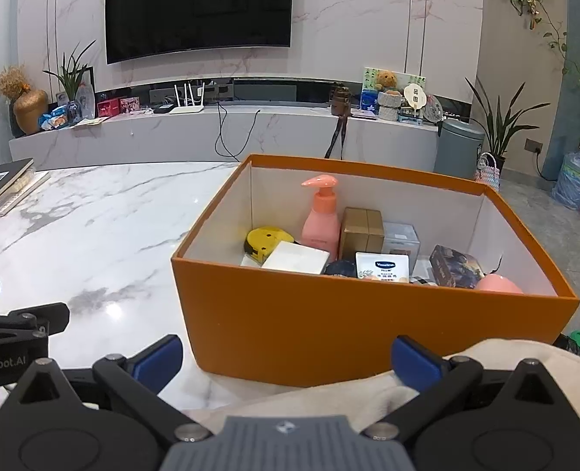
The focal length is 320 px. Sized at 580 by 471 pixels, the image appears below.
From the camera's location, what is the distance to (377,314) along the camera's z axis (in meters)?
0.188

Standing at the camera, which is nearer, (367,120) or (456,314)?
(456,314)

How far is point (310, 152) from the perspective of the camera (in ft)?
5.901

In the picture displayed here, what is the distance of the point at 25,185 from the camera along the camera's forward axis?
0.586 m

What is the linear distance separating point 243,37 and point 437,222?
173.7 centimetres

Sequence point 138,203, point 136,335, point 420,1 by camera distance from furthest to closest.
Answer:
point 420,1 → point 138,203 → point 136,335

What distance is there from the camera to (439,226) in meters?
0.378

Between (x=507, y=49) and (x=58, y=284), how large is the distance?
96.77 inches

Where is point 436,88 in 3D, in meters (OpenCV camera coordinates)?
(0.916, -0.943, 1.753)

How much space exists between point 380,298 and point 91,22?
248.7cm

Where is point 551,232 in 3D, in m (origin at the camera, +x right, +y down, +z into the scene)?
(1.455, -0.054, 1.376)

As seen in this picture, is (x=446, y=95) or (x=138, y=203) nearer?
(x=138, y=203)

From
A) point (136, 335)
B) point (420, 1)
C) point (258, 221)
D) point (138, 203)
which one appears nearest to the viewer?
point (136, 335)

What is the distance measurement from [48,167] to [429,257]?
2.558m

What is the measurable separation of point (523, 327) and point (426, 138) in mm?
1750

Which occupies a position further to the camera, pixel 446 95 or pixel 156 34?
pixel 446 95

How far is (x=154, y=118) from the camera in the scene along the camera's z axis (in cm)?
172.7

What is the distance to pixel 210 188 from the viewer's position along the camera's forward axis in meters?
0.566

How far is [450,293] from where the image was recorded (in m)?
0.174

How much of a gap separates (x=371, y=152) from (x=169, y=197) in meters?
1.464

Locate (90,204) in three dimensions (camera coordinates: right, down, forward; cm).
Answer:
(-36.5, -6.3, 51.5)

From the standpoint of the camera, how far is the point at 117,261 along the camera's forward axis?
0.374 metres

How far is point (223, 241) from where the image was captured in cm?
29.2
